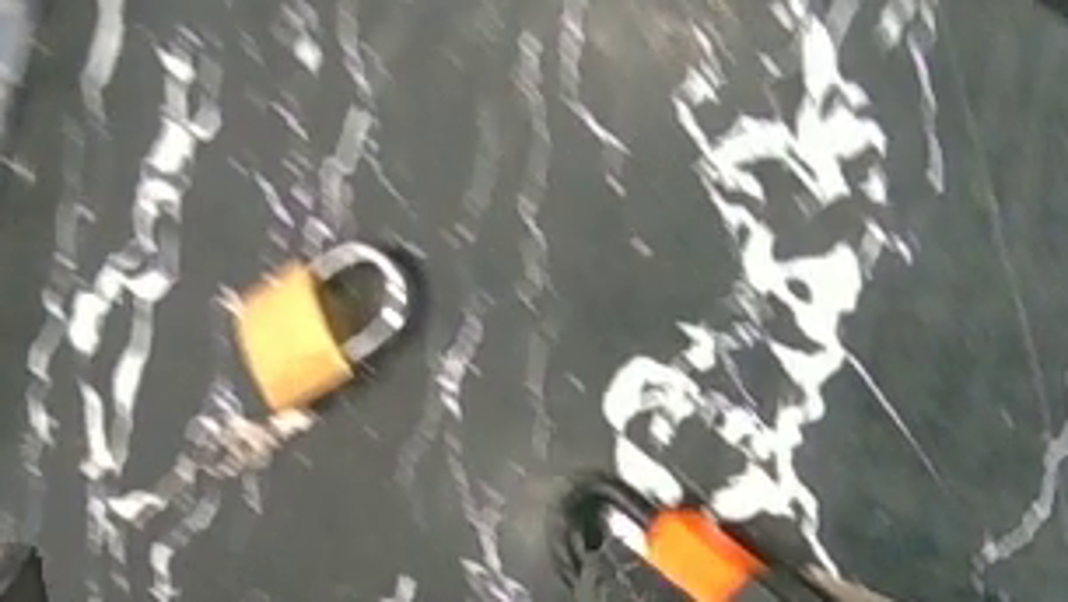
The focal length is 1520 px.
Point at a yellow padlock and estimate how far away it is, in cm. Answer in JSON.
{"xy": [295, 355], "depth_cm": 44.0}
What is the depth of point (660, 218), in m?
0.375
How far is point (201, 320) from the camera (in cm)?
48.5
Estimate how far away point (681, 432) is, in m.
0.373
